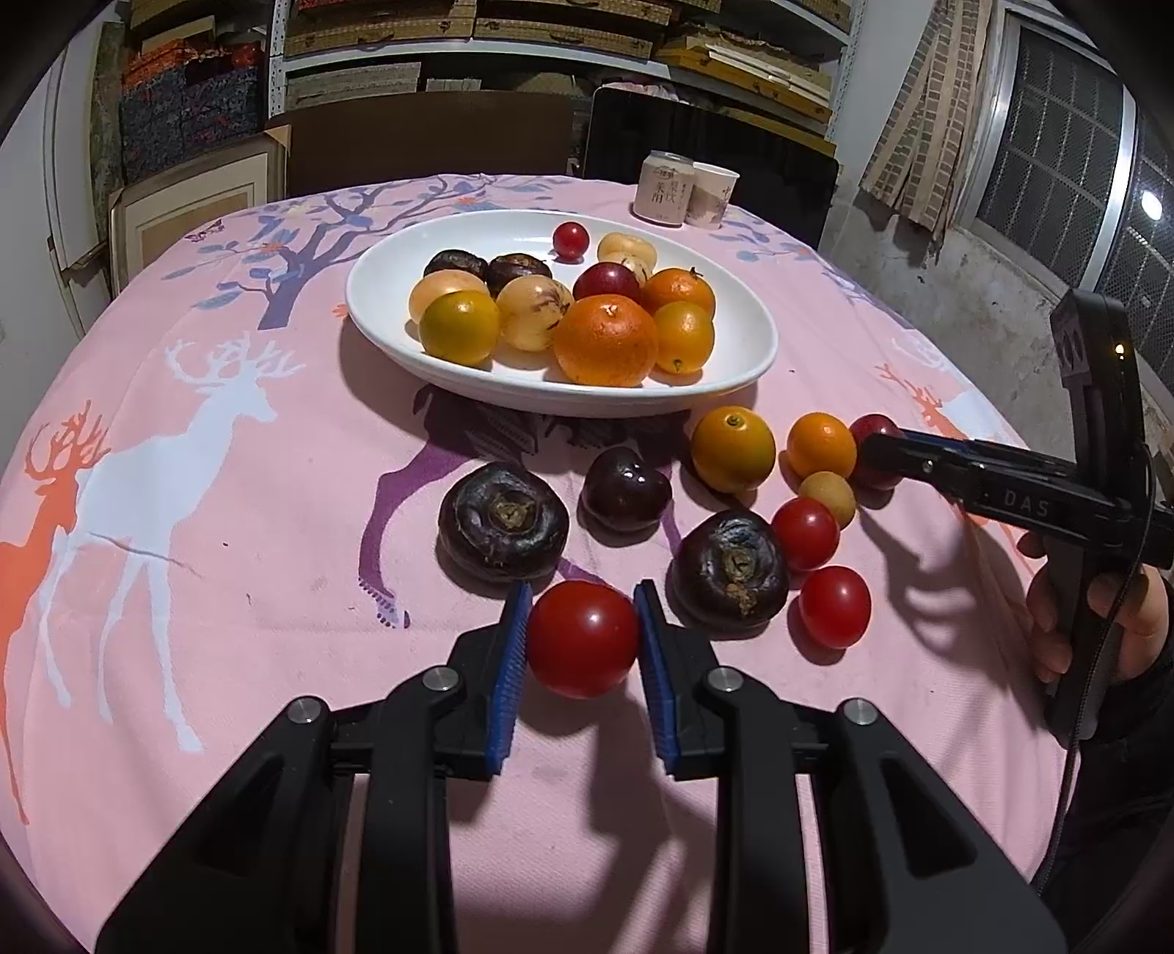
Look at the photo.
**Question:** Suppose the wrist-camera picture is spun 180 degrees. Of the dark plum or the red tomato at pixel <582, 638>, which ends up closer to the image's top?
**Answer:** The red tomato.

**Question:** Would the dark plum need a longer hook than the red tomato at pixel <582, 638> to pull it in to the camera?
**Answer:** Yes.

